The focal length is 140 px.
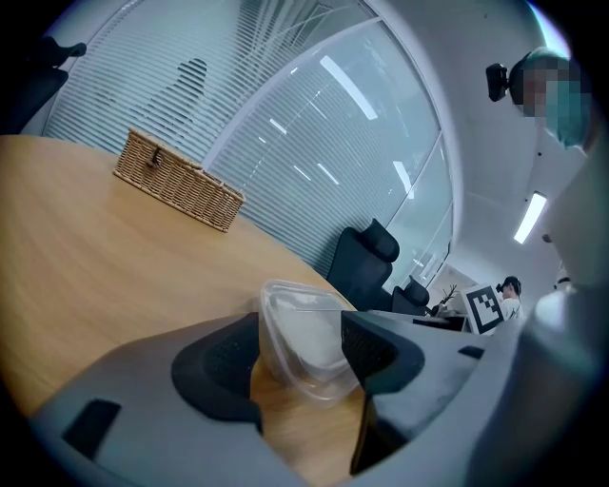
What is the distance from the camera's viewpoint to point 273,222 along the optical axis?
2.214 feet

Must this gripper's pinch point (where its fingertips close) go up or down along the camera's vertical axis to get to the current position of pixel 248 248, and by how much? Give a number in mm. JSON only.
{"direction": "up", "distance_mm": 40}

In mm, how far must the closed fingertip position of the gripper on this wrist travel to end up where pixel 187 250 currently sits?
203

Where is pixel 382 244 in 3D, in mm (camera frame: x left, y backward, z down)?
(-504, -869, 11)

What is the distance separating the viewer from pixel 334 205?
30.28 inches

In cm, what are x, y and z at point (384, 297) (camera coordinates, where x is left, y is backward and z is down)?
(-59.8, -95.2, 40.3)

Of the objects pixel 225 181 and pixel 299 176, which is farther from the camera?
pixel 299 176

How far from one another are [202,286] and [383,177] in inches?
40.91

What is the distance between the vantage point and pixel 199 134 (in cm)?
39.1

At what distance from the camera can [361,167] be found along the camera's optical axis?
0.727m

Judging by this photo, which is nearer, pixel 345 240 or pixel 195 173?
pixel 195 173

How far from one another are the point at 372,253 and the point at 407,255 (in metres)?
0.864

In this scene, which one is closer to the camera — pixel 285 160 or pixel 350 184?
pixel 285 160

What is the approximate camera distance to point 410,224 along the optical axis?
1157 millimetres

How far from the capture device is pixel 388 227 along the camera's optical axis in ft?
3.378

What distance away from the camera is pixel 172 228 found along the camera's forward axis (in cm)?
19.3

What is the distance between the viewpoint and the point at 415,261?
5.158ft

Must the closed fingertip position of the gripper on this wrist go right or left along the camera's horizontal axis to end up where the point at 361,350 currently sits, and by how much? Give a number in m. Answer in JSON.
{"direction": "right", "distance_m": 0.024}

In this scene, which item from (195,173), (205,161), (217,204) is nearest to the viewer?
(195,173)

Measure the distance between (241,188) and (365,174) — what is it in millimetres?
679

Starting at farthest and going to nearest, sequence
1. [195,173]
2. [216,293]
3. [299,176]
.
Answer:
[299,176] → [195,173] → [216,293]

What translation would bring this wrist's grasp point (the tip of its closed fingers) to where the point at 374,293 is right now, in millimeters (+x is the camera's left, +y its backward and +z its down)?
(-495, -835, 309)

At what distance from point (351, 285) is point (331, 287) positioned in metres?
0.418

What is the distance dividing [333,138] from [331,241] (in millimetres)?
564

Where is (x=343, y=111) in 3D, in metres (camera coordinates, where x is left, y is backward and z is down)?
(-0.191, -0.552, -0.653)

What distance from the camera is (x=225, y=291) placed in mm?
174

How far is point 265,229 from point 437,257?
2920 millimetres
